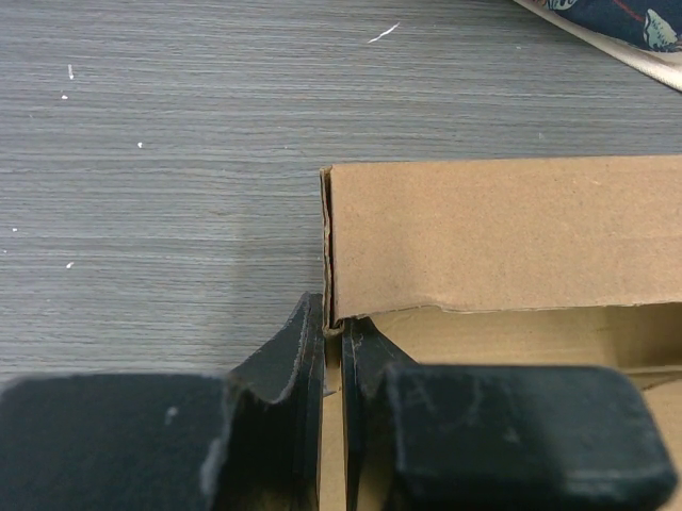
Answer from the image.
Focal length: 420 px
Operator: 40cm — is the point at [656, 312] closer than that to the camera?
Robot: yep
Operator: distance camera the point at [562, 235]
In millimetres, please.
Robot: 110mm
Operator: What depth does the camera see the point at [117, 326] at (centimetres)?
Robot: 19.3cm
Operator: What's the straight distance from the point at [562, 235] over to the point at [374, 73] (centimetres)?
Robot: 17.4cm
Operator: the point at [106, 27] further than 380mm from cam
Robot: nope
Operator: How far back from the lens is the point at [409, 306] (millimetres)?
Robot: 102mm
